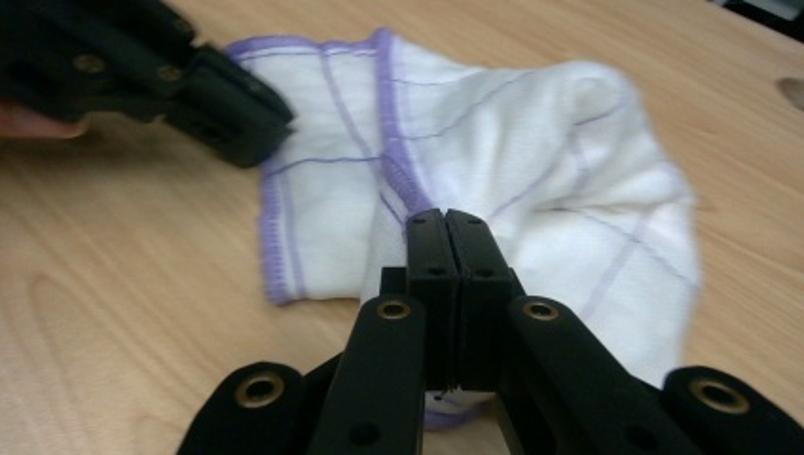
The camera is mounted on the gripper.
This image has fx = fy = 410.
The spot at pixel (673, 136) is 0.00 m above the table.
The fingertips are 0.04 m off the table.
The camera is 0.13 m above the table.
